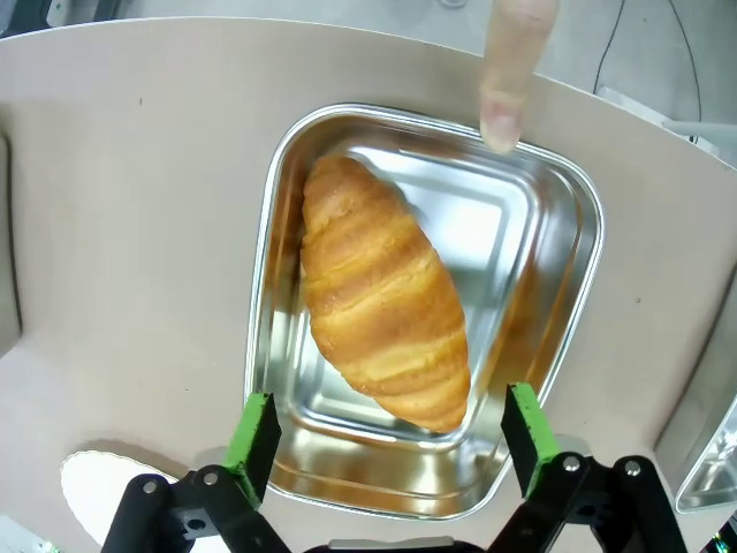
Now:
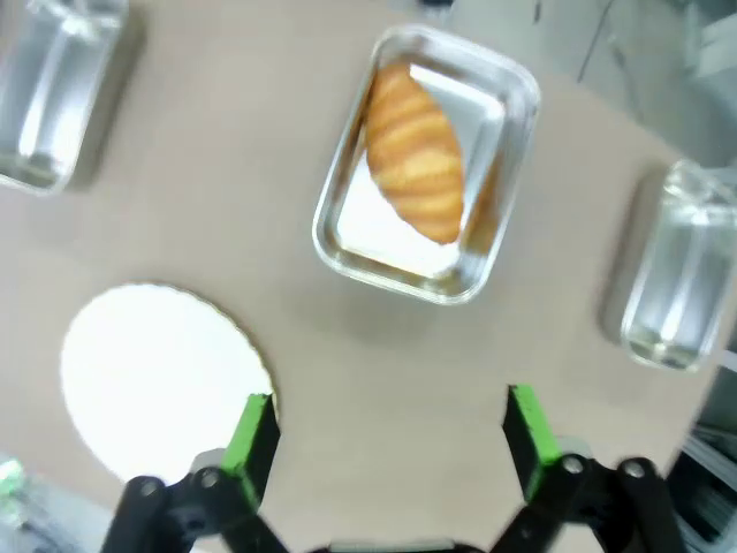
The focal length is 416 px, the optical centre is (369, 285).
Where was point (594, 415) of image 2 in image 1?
hidden
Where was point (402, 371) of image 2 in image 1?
[406, 523]
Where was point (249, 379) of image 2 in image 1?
hidden
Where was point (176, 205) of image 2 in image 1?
[105, 369]
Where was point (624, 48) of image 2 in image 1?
out of view
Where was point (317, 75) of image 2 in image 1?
[220, 180]
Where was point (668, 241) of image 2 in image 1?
out of view
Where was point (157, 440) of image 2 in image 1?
out of view
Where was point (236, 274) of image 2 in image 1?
[193, 442]
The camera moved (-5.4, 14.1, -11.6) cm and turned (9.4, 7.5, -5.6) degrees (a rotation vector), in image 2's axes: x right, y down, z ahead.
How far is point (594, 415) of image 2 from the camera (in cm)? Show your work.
Same point in image 1: hidden, so can't triangulate
Depth by eye ≈ 37.3 cm
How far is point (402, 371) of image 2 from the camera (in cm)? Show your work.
Same point in image 1: (406, 523)
Lens distortion: too large to triangulate
Depth by eye ≈ 35.3 cm
